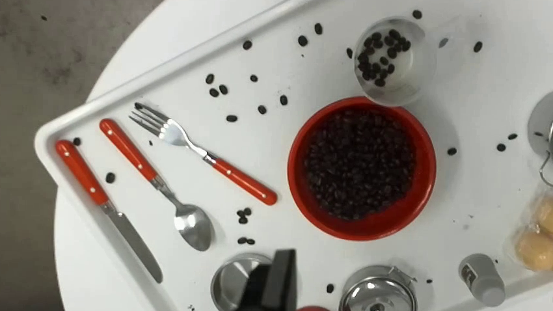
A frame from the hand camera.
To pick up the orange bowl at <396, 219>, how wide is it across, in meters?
That'd be about 0.159 meters.
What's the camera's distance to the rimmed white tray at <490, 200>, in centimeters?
About 58.0 centimeters.
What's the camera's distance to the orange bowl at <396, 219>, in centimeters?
Approximately 54.3 centimeters.
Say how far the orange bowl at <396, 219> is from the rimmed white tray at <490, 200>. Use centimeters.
Estimated: 12.6 centimeters.
